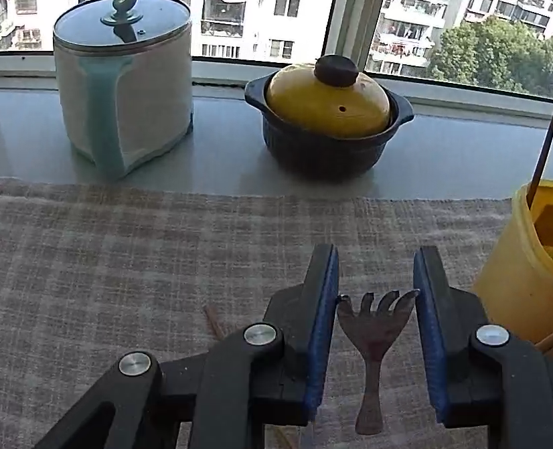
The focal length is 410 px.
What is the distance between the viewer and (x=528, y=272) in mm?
250

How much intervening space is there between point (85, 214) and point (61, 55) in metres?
0.163

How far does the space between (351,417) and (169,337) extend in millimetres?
157

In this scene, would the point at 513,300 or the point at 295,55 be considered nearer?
the point at 513,300

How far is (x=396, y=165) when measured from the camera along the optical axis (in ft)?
1.682

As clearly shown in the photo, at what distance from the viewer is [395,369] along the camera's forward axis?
32.6 cm

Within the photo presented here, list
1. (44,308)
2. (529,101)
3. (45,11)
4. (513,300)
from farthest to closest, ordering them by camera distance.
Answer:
(529,101)
(45,11)
(44,308)
(513,300)

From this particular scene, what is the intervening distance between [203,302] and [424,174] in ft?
1.065

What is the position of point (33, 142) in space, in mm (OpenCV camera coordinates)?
(-328, -88, 471)

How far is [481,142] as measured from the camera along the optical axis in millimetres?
573

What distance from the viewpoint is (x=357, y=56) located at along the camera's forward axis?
22.06 inches

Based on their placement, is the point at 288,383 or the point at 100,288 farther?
the point at 100,288

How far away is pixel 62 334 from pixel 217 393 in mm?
310

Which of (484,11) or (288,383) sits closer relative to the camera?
(288,383)

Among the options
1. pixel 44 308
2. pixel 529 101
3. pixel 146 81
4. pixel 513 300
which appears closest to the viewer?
pixel 513 300

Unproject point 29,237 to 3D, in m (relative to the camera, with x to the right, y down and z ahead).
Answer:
(-0.260, 0.025, 0.374)

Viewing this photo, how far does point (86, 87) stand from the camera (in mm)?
346

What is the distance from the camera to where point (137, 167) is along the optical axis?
0.462 metres

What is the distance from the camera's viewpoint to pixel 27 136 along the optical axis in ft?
1.567

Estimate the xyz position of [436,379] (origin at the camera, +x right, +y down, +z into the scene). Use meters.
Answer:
(0.030, 0.033, 0.076)

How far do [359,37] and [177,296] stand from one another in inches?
16.75

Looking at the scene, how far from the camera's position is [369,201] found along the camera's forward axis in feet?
1.508

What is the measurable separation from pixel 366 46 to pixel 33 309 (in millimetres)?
548
